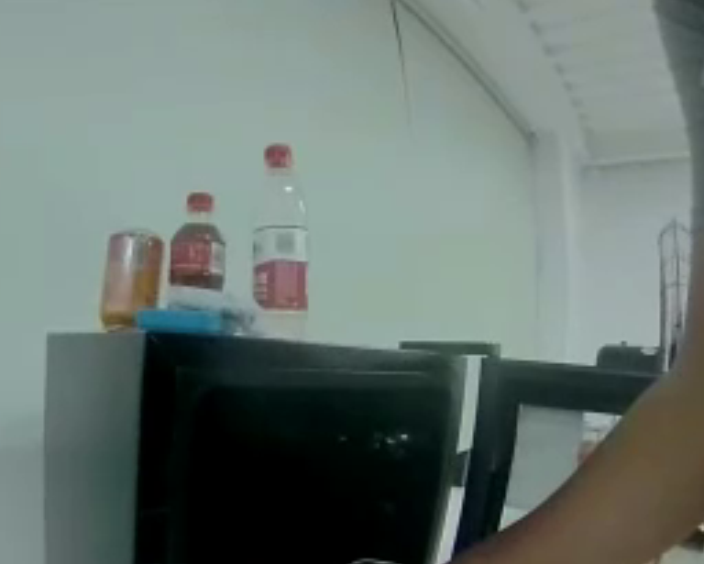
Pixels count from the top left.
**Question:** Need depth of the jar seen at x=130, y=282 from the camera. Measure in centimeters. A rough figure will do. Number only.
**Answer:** 39

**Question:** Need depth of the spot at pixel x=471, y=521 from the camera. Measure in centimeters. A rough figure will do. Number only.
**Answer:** 42

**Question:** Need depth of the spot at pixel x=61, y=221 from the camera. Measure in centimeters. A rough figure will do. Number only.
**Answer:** 64

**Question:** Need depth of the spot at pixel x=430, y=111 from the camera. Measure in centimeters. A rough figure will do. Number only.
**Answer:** 185

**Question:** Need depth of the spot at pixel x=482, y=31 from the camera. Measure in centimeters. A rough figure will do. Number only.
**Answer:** 227

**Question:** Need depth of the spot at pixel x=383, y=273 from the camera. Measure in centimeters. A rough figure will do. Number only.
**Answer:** 142

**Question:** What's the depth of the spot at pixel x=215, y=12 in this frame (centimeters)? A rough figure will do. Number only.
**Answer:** 99

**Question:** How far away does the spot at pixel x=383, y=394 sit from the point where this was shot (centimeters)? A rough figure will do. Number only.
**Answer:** 45

